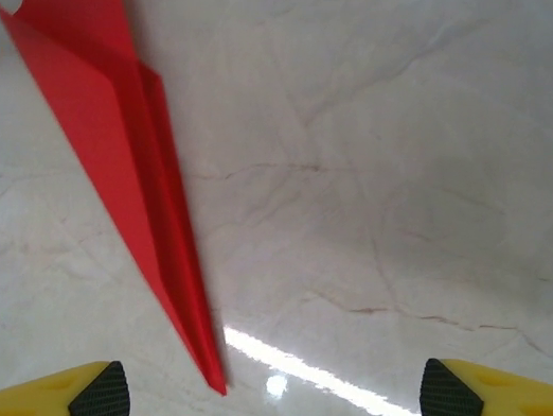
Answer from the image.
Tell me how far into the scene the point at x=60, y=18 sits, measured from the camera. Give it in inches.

I'd estimate 7.4 inches.

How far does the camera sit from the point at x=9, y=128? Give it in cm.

The depth is 21.2 centimeters.

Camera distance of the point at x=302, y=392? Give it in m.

Approximately 0.158 meters.

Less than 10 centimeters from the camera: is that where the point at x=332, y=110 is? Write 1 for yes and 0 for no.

0

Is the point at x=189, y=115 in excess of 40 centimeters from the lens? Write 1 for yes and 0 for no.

0

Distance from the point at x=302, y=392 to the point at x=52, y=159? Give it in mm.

roughly 159 millimeters

